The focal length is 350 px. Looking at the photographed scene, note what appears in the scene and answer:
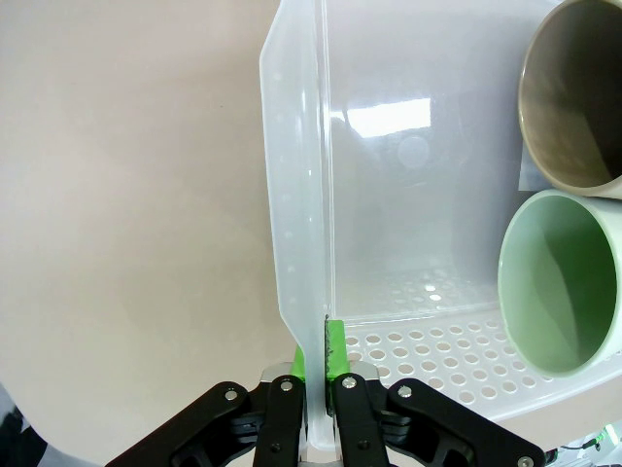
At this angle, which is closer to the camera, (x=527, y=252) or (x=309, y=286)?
(x=309, y=286)

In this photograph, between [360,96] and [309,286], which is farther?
[360,96]

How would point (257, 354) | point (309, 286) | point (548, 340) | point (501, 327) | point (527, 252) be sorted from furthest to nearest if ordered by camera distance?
point (257, 354), point (501, 327), point (527, 252), point (548, 340), point (309, 286)

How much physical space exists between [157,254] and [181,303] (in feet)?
0.119

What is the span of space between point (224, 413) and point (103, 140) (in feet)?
0.572

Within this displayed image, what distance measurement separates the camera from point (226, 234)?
0.654 ft

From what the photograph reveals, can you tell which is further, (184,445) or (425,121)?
(425,121)

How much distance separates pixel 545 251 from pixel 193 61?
0.723 ft

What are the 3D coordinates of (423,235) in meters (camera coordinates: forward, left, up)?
(0.205, -0.068, 0.002)

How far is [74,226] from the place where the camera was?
20.3cm

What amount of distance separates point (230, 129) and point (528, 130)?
0.528 ft

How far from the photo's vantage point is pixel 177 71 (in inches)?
6.50

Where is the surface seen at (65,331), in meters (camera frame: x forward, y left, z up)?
(0.239, 0.206, -0.078)

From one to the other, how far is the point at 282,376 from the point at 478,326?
0.158 meters

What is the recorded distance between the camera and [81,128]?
178 millimetres

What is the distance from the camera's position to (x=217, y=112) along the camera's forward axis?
17.3 centimetres

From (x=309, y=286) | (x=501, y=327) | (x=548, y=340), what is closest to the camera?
(x=309, y=286)

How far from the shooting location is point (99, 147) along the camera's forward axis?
0.598 feet

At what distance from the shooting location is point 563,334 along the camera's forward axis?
0.151 metres

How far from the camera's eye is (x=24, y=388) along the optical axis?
28.2cm

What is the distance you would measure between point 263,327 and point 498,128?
190 mm

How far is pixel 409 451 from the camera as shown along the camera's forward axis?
0.296ft

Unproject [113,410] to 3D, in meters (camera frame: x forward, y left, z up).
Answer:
(0.271, 0.189, -0.163)
